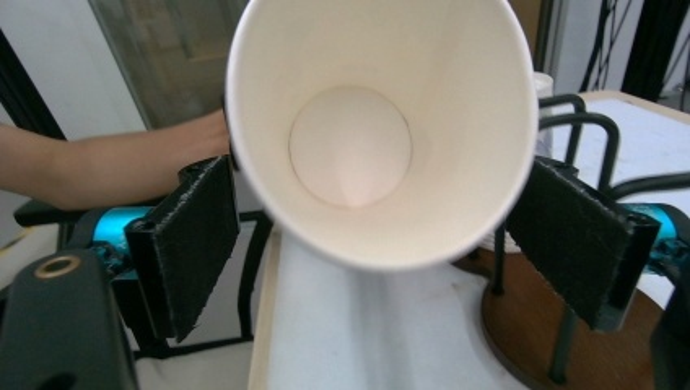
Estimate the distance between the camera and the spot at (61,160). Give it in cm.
39.7 cm

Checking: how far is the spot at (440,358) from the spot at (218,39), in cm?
242.0 cm

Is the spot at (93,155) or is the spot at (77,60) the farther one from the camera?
the spot at (77,60)

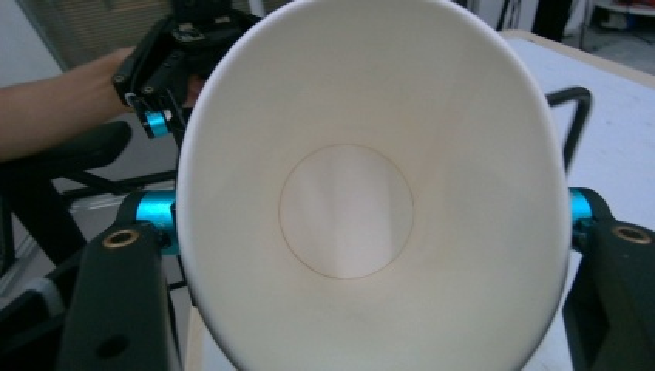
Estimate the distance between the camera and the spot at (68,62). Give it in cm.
214.1 cm

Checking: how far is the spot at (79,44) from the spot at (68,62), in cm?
14.2 cm

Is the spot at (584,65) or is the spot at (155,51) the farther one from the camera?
the spot at (584,65)

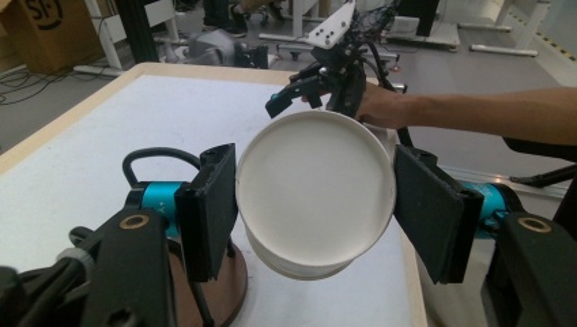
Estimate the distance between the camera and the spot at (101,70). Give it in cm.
199.5 cm

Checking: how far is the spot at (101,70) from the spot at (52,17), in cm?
44.0 cm

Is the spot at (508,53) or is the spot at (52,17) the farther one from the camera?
the spot at (508,53)

